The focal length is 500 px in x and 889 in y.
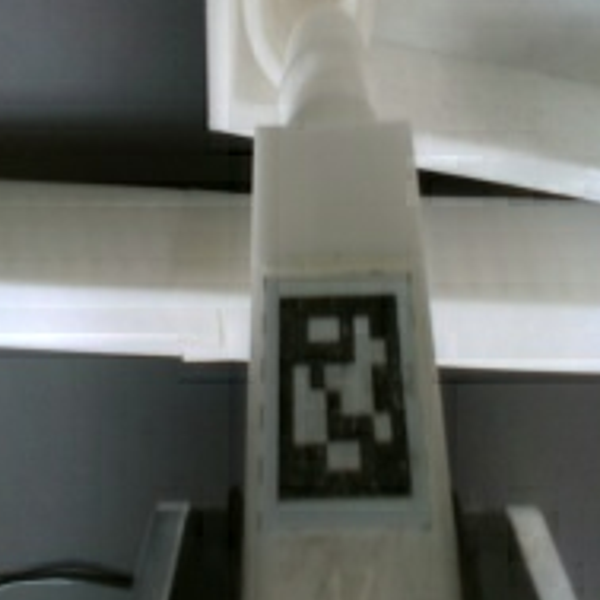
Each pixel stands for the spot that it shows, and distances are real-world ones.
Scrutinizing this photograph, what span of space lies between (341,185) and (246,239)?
0.098m

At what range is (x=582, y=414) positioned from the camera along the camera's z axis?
0.243 metres

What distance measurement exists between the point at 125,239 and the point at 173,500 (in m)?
0.137

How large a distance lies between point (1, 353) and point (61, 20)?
0.119m

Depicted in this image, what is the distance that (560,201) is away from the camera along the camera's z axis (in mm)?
183

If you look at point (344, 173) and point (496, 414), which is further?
point (496, 414)

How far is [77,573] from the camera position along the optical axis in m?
0.336

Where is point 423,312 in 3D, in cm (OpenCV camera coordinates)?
(2.0, 0.1, 7.9)

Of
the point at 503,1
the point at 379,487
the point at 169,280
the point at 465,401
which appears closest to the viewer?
the point at 379,487

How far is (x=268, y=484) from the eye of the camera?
0.236ft

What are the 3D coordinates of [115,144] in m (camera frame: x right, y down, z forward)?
(-0.067, -0.032, 0.184)

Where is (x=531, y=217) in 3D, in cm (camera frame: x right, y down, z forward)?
(8.4, -1.7, 18.1)

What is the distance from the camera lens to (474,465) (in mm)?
265

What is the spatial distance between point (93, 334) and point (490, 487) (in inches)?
8.14

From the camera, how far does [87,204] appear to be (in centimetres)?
18.5

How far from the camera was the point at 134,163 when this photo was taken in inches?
7.38

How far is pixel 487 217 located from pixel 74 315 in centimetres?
14.8

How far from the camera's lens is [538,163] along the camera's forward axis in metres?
0.155

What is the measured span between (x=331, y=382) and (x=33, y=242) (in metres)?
0.143

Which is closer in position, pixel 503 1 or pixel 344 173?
pixel 344 173

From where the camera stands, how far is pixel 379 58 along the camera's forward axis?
157mm

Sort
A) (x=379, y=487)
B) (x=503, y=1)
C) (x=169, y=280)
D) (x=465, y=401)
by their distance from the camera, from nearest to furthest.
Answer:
(x=379, y=487) < (x=503, y=1) < (x=169, y=280) < (x=465, y=401)

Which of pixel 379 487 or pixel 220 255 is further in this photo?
pixel 220 255
